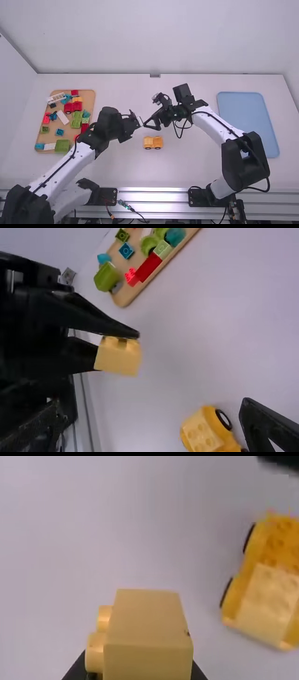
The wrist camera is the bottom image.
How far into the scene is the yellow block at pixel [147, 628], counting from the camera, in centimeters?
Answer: Depth: 6.8 centimeters.
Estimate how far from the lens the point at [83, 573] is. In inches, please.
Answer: Its depth is about 11.1 inches.
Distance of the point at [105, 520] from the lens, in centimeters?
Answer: Close to 29.2 centimeters.
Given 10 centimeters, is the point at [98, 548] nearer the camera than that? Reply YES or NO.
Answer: NO.
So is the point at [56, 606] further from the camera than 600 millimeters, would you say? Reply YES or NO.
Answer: NO.
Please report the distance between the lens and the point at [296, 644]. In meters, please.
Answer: That's 0.200 meters.
